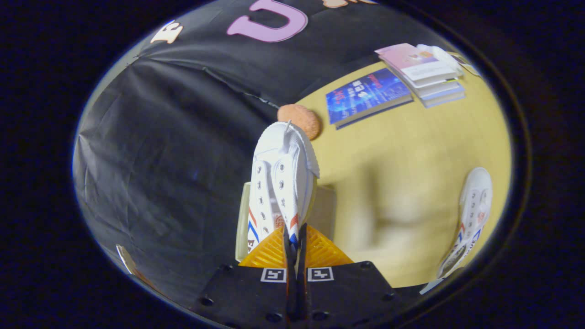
Input: Which is closer to where the photo was taken from, the pale storage box at (243, 224) or the black cloth wall at (173, 137)?
Output: The pale storage box
Input: What depth does the camera see the spot at (215, 94) at? (in mm)
Output: Approx. 581 millimeters
Input: Along the optical axis, what's the offset from the blue book at (368, 96) to the spot at (205, 197)? (in mm)
Output: Approx. 203 millimeters
Input: Estimate depth: the spot at (365, 236). (in mm)
Output: Approx. 285 millimeters
Input: Find the distance between the yellow table at (411, 155) and the camera. (in mm)
Output: Approx. 256 millimeters
Input: What's the depth of the white sneaker at (281, 183) in this frame? (in mm)
Output: Approx. 134 millimeters
Input: Could you check which is nearer to the camera, the spot at (295, 188) or the spot at (374, 252)?
Output: The spot at (295, 188)
Input: At what distance from the camera does the spot at (178, 222) appear? (in mm)
Output: Approx. 429 millimeters
